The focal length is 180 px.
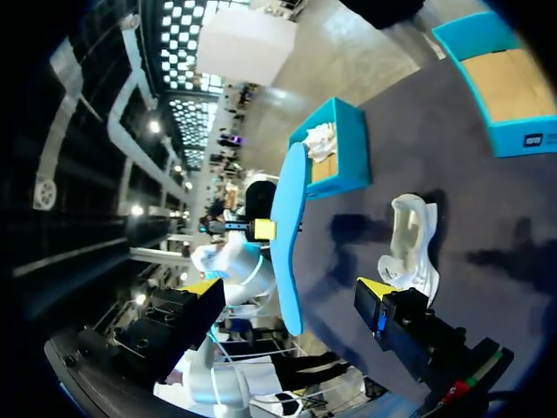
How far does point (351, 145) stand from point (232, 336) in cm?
374.5

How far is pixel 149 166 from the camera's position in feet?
17.99

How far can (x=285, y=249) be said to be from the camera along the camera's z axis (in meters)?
0.20

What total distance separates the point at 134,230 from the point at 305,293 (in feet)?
23.57

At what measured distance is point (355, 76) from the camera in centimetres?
162.6

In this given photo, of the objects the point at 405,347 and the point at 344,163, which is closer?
the point at 405,347

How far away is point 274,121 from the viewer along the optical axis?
4.12 m

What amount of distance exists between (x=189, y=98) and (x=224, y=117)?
1.88 meters

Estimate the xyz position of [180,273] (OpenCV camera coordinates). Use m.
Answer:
(-4.381, 2.343, 6.078)

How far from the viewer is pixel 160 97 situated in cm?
493.4

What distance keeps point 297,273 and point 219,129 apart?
7.68 meters

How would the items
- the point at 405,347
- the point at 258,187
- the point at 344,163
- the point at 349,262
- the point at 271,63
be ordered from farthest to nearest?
the point at 271,63 → the point at 349,262 → the point at 344,163 → the point at 258,187 → the point at 405,347

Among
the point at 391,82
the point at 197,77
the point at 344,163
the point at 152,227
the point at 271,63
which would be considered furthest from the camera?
the point at 152,227

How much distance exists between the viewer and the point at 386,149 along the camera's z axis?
483 mm

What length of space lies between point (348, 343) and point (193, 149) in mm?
8645

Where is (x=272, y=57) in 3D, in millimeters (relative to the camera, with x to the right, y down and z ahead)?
(-528, -4621, 3941)

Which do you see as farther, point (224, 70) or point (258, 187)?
point (224, 70)

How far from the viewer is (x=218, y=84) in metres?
5.38

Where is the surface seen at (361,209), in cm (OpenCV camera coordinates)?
(23.5, -1.6, 57.6)

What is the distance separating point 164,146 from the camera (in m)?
6.18

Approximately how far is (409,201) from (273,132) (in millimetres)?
4278

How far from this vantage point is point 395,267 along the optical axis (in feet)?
1.04

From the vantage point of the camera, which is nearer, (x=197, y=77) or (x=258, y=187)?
(x=258, y=187)
